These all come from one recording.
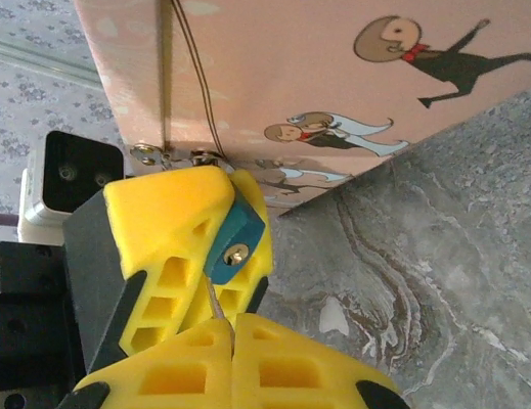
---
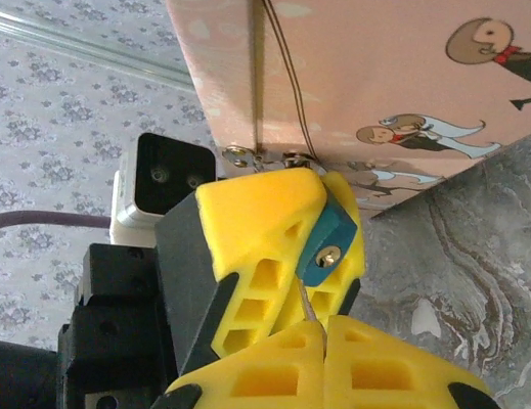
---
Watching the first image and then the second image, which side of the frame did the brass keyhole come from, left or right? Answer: left
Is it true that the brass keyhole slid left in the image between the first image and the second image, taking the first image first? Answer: no
